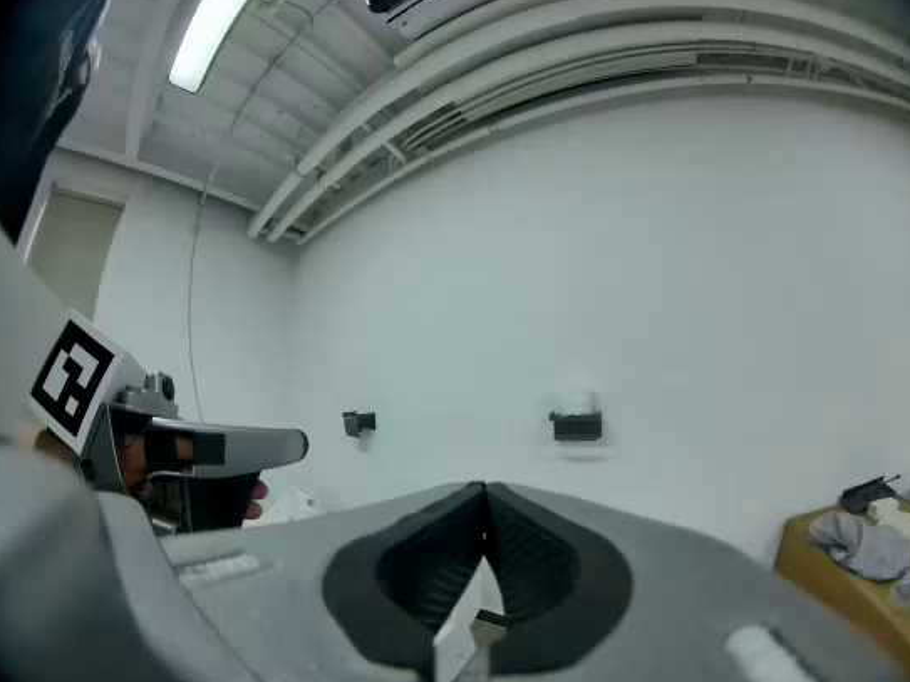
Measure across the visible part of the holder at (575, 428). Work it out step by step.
True size ≈ 16.6 cm
Opposite edges: (553, 427), (602, 427)
Apparent size = 602 - 553 = 49 px
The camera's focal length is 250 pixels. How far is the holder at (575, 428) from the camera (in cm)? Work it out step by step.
Distance = focal length × true size / apparent size = 250 × 16.6 / 49 = 84.7 cm
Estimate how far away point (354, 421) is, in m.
1.270
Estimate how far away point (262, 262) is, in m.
1.810
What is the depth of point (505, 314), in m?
1.018
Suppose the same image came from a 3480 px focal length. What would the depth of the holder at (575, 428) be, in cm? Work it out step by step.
Distance = focal length × true size / apparent size = 3480 × 16.6 / 49 = 1178.9 cm
